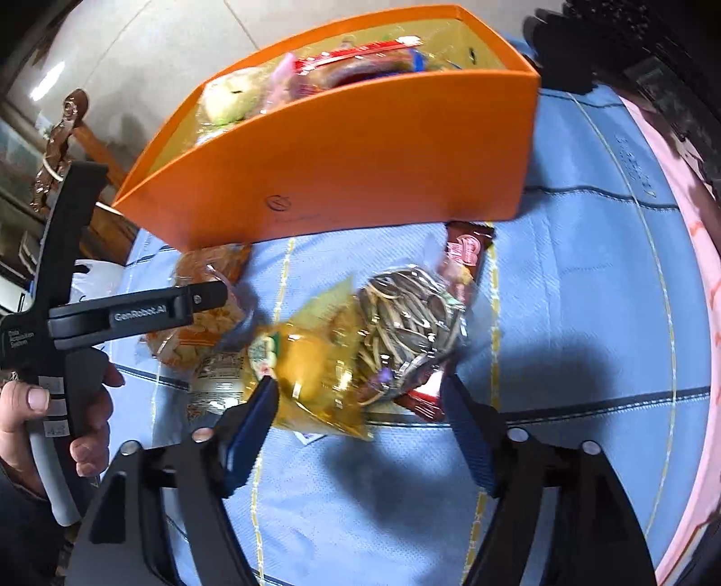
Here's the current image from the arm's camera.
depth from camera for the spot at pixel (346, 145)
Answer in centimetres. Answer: Roughly 12.6 cm from the viewpoint.
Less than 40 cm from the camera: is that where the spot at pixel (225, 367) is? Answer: Yes
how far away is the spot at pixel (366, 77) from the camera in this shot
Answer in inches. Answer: Depth: 5.7 in.
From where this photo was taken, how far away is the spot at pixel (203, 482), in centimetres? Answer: 5.2 cm from the camera.
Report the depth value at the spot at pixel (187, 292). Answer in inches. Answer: 5.9 in from the camera.
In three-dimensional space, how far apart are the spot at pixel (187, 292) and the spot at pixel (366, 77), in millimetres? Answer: Roughly 187 mm.
